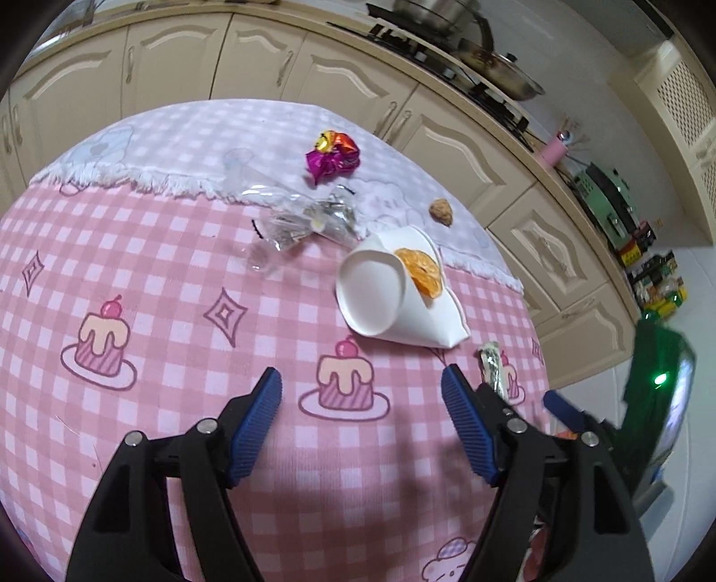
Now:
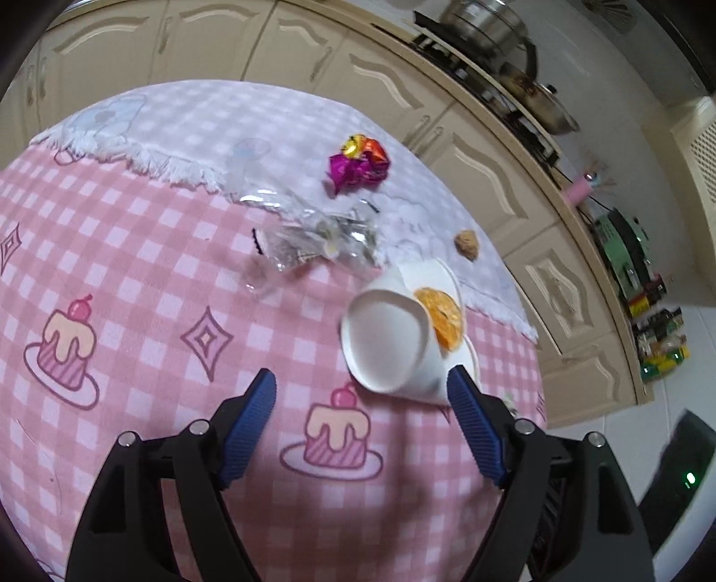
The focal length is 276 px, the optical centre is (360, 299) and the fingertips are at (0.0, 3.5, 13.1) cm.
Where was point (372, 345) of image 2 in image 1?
[362, 298]
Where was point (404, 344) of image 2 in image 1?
[388, 292]
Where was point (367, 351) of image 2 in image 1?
[358, 304]
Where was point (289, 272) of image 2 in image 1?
[286, 251]
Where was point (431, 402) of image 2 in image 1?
[423, 344]
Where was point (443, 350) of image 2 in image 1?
[425, 297]
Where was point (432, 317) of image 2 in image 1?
[411, 271]
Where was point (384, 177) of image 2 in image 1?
[356, 164]
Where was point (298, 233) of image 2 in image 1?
[289, 219]
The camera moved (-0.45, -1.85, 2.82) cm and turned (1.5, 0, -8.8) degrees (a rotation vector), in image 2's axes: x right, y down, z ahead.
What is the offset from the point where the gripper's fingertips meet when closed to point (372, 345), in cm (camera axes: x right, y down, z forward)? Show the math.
Match in image 1: (362, 298)
Lens distortion: small
Without the rotation = (362, 298) rotated by (-1.5, 0, 8.8) degrees = (362, 306)
Parallax in y = 306 − 345 = -39 px
Pixels from centre = 306 − 299 = 7 px
Depth = (focal length × move down − pixels from centre × move ahead) ÷ parallax = (276 × (-1.85) − 7 × 2.82) ÷ (-39) = (-510.6 − 19.74) ÷ (-39) = -530.34 ÷ (-39) = 13.6 cm
Right of the camera = (x − centre x) × depth ÷ focal length = (372 − 360) × 13.6 ÷ 276 = 0.6 cm
Down from the camera = (y − centre y) × depth ÷ focal length = (345 − 299) × 13.6 ÷ 276 = 2.3 cm
Offset = (right, down, depth) − fingertips = (0.6, 2.3, 13.6) − (0.0, 3.5, 13.1) = (0.6, -1.2, 0.5) cm
Between the fingers? maybe
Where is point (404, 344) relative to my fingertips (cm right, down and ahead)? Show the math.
Match in image 1: (388, 292)
Lens distortion: small
Without the rotation = (388, 292) rotated by (-1.5, 0, 8.8) degrees = (388, 304)
Parallax in y = 304 − 344 = -40 px
Pixels from centre = 304 − 299 = 5 px
Depth = (focal length × move down − pixels from centre × move ahead) ÷ parallax = (276 × (-1.85) − 5 × 2.82) ÷ (-40) = (-510.6 − 14.1) ÷ (-40) = -524.7 ÷ (-40) = 13.1 cm
Right of the camera = (x − centre x) × depth ÷ focal length = (404 − 360) × 13.1 ÷ 276 = 2.1 cm
Down from the camera = (y − centre y) × depth ÷ focal length = (344 − 299) × 13.1 ÷ 276 = 2.1 cm
Offset = (right, down, depth) − fingertips = (2.1, 2.1, 13.1) − (0.0, 3.5, 13.1) = (2.1, -1.4, 0.0) cm
Between the fingers? maybe
